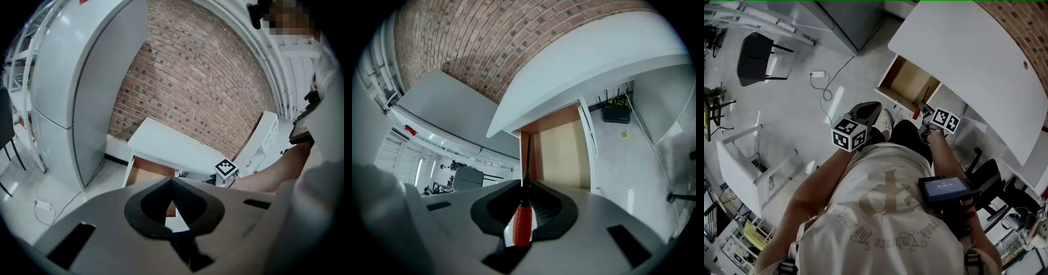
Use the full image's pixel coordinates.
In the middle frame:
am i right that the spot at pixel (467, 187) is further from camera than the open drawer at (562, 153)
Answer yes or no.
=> yes
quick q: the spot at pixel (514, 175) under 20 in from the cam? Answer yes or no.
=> no
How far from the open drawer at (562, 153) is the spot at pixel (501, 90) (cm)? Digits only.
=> 79.8
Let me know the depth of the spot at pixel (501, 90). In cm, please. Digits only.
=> 73.1
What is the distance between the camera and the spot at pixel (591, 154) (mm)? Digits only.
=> 183
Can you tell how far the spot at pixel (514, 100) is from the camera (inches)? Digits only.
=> 10.3
